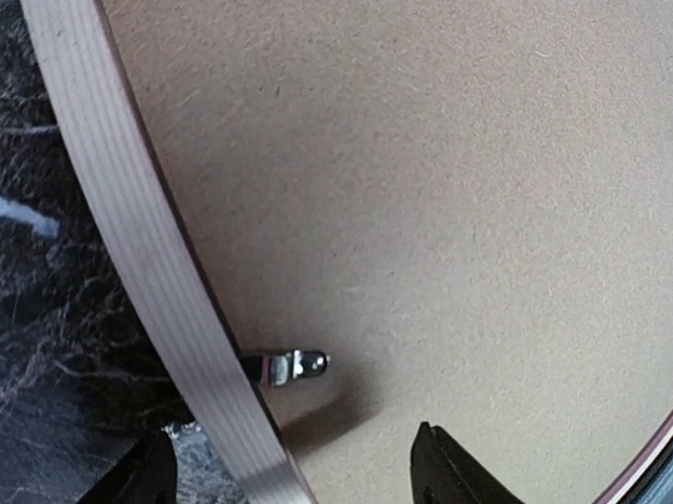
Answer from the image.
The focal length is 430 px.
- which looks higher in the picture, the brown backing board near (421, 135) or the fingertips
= The brown backing board near (421, 135).
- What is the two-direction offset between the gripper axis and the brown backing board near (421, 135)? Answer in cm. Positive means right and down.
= [3.2, -6.7]
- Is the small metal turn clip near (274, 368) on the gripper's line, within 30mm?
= Yes.
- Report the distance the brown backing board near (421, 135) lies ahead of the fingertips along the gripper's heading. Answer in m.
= 0.041
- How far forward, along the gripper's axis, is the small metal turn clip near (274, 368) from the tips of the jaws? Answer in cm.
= 1.3
